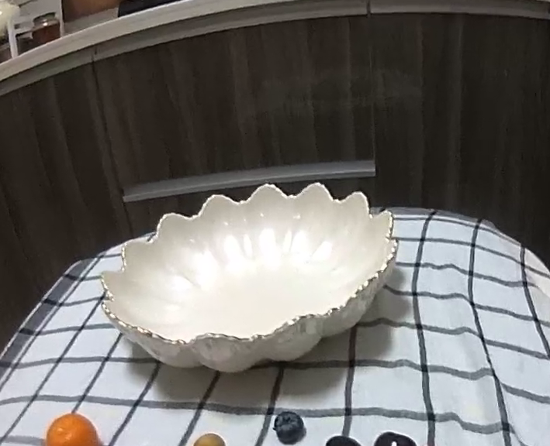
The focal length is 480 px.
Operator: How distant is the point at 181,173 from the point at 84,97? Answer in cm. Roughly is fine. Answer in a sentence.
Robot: My estimate is 30cm.
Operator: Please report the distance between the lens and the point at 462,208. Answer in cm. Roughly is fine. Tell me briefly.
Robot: 99cm.
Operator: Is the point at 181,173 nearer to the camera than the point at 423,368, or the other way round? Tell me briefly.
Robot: Should be the point at 423,368.
